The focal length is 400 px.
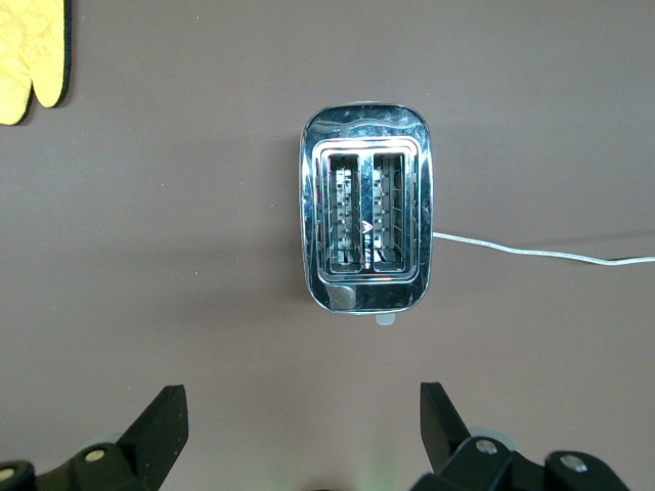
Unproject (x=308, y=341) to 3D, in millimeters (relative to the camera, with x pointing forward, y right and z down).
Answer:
(678, -37, 161)

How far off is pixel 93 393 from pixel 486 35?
0.885m

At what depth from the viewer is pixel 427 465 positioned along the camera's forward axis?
71.2 cm

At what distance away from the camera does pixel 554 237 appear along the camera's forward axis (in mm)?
640

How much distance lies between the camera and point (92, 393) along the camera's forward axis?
70.1cm

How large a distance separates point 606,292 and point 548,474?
68.9cm

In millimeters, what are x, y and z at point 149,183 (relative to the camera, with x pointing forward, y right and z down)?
(638, -292, -103)

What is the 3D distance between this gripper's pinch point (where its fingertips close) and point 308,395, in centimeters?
56.8

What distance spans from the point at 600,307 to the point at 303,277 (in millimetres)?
499

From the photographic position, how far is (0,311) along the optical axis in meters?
0.679

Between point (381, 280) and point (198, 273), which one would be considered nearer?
point (381, 280)

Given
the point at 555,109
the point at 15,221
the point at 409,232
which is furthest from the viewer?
the point at 15,221

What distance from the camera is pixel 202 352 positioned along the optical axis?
68.5 cm

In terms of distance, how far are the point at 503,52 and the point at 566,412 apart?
2.013ft

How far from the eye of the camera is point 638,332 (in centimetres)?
66.3

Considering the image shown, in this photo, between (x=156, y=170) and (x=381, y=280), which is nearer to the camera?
(x=381, y=280)

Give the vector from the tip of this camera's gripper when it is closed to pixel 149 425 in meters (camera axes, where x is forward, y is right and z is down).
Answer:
(-0.043, -0.044, -0.005)

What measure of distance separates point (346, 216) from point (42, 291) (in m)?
0.552

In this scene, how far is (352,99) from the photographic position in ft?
2.003

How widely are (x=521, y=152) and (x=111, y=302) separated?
2.362 ft

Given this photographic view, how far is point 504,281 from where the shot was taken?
2.144ft

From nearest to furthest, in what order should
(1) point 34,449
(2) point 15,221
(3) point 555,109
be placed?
(3) point 555,109 < (2) point 15,221 < (1) point 34,449

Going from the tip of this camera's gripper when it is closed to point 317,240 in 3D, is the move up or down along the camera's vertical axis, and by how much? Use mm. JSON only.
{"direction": "up", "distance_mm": 67}

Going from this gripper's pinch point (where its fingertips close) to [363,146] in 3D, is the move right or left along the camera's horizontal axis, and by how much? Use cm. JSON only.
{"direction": "right", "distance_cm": 4.9}

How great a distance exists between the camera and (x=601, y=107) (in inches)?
23.86

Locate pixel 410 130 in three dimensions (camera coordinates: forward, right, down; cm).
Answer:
(44.5, 9.1, -13.1)

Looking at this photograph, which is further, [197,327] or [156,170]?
[197,327]
